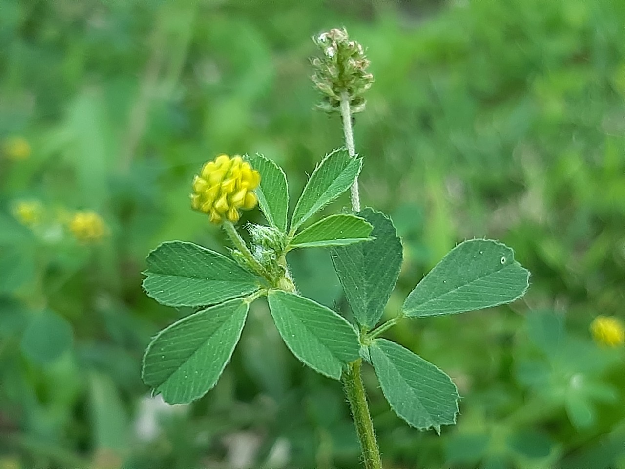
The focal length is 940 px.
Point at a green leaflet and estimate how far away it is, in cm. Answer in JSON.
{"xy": [468, 281], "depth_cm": 9.1}
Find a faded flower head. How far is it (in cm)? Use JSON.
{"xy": [341, 71], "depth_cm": 8.9}
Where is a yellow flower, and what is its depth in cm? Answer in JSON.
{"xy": [225, 188], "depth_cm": 8.0}
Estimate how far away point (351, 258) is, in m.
0.09
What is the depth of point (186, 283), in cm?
8.6
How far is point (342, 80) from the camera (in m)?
0.09
